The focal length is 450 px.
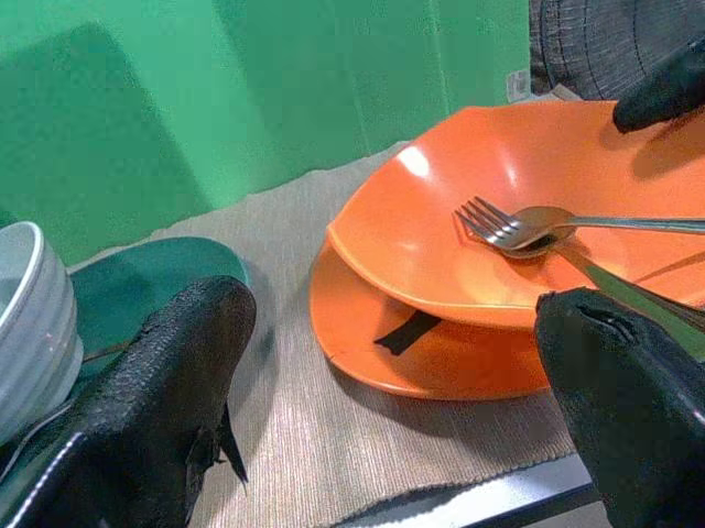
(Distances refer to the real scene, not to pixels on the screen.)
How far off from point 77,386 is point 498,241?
0.255 meters

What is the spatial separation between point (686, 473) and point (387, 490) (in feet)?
0.463

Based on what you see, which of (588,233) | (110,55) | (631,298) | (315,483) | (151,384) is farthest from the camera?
(110,55)

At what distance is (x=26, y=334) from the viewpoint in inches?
8.14

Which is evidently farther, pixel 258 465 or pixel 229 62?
pixel 229 62

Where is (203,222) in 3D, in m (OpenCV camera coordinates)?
(-0.142, -0.040, 0.416)

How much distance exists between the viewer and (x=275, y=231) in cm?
36.5

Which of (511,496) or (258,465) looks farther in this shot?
(258,465)

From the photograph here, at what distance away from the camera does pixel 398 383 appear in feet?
0.673

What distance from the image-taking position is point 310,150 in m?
0.428

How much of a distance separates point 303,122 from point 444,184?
182 millimetres

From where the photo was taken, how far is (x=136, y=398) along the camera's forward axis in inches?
2.41

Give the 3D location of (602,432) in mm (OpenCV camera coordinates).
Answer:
(41, 28, 74)

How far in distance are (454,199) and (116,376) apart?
9.74 inches

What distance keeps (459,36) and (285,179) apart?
205 millimetres

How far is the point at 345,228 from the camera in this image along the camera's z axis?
23.6 centimetres

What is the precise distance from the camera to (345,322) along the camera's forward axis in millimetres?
245

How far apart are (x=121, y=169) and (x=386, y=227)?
0.934 feet

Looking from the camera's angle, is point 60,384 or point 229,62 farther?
point 229,62

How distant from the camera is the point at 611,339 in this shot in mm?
73

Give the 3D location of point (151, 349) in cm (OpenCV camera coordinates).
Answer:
(-3.2, 1.3, 6.9)

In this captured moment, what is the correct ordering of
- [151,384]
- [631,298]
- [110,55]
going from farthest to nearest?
[110,55], [631,298], [151,384]

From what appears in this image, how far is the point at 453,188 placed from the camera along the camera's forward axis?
286 mm
